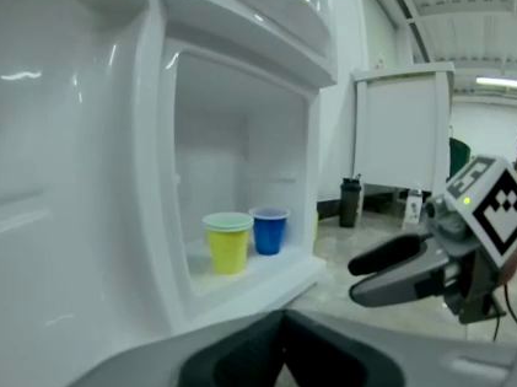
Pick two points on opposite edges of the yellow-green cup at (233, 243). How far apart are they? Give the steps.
Actual span ≈ 5.8 cm
Endpoints: (209, 243), (248, 243)
Span in pixels = 248 - 209 = 39 px
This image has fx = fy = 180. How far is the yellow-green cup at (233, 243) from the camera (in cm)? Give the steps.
Depth = focal length * actual span / span in pixels = 180 * 5.8 / 39 = 26.8 cm
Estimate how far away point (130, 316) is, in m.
0.131
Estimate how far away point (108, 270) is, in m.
0.116
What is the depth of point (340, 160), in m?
0.948
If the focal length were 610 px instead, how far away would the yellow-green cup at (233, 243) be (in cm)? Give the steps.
Depth = focal length * actual span / span in pixels = 610 * 5.8 / 39 = 90.7 cm
